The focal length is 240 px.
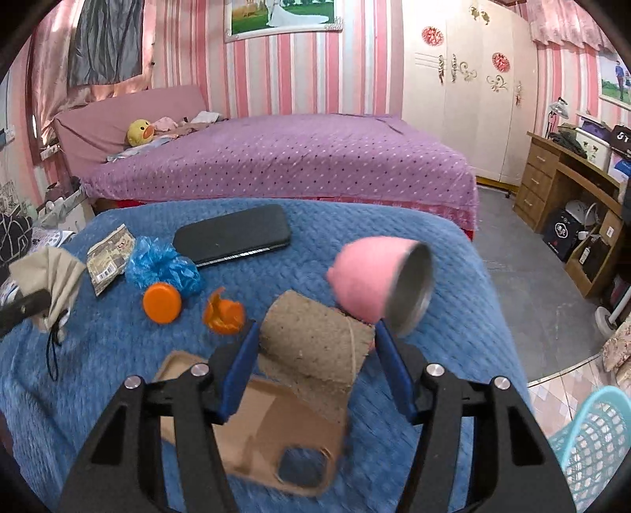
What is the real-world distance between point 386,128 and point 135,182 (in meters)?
1.39

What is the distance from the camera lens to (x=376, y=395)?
151 mm

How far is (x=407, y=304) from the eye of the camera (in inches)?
8.14

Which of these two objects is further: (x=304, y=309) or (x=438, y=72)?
(x=438, y=72)

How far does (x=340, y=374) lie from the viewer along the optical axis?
0.10 meters

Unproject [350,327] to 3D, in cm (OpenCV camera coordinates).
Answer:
(1.7, 3.2, 11.2)

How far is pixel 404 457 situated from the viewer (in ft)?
0.36

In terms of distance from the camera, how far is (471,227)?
824 millimetres

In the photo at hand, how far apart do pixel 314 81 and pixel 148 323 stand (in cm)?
279.8

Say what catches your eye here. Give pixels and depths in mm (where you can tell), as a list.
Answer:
- teal basket (592,438)
- cardboard tube (316,336): 107 mm
- pink cup (375,280): 163 mm
- brown phone case (276,434): 130 mm

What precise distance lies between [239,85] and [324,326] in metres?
3.05

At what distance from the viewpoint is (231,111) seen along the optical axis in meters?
2.40

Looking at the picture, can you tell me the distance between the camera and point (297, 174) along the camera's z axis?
845 mm

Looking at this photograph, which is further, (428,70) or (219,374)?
(428,70)

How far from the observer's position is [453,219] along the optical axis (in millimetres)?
841

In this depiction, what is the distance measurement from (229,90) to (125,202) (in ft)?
6.90

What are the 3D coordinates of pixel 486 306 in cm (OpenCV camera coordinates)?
(17.8, 5.0, 20.5)

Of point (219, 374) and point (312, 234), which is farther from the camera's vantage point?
point (312, 234)
